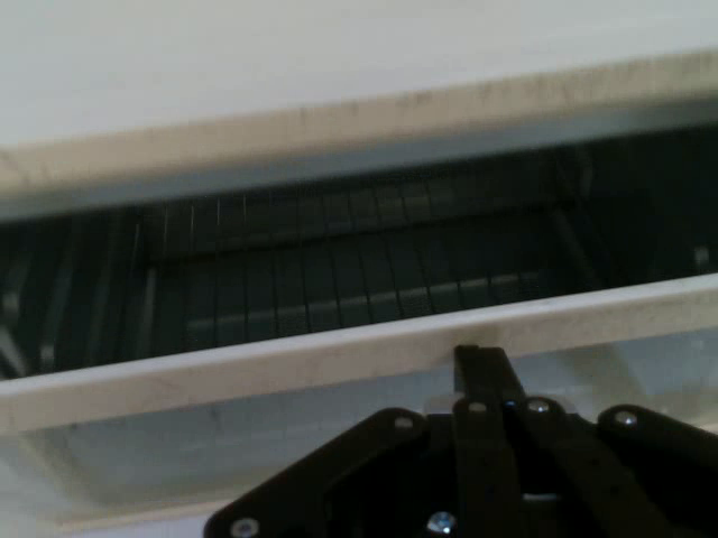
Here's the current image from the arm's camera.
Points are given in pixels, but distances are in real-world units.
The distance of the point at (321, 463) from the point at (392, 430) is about 0.016 m.
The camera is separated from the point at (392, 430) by 0.128 m.
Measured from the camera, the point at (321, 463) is 0.118 m away.
